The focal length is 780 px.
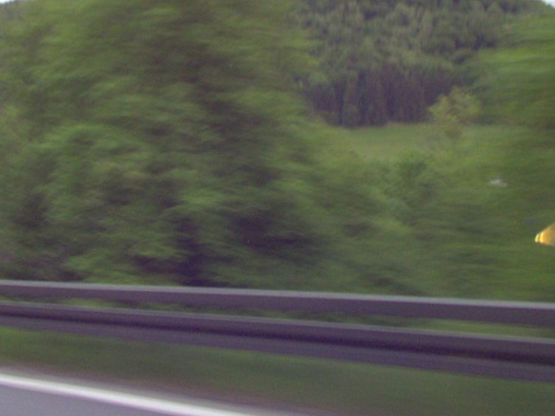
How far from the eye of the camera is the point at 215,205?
22729mm

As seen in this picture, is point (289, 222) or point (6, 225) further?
point (6, 225)

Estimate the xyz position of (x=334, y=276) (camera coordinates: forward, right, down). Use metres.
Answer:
(24.56, 1.72, 2.08)

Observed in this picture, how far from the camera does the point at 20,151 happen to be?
27929 mm

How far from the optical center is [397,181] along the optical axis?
249 ft

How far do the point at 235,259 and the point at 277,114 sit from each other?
15.3ft

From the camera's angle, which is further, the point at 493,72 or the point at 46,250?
the point at 46,250

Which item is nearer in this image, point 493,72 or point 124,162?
point 493,72

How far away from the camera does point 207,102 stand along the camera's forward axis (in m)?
28.8

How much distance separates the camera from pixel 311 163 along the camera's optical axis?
28.7m

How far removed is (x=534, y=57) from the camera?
1383cm

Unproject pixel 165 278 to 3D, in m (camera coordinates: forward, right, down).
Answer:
(27.60, -4.06, 2.45)

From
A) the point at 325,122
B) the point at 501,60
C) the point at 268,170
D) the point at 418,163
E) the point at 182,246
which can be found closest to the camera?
the point at 501,60

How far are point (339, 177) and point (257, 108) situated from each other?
992 cm

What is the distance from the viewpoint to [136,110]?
2204 centimetres

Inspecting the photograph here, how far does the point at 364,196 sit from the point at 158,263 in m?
11.2

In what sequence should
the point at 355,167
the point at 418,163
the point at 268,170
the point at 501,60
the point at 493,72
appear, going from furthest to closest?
1. the point at 418,163
2. the point at 355,167
3. the point at 268,170
4. the point at 493,72
5. the point at 501,60

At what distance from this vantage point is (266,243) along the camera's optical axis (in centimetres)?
2604

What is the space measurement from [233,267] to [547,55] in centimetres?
1555

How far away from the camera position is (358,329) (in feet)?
21.8

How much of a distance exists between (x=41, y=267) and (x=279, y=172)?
901 centimetres

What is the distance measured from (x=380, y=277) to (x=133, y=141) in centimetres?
872

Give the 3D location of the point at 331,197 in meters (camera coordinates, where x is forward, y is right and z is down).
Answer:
(34.22, 2.24, -0.44)
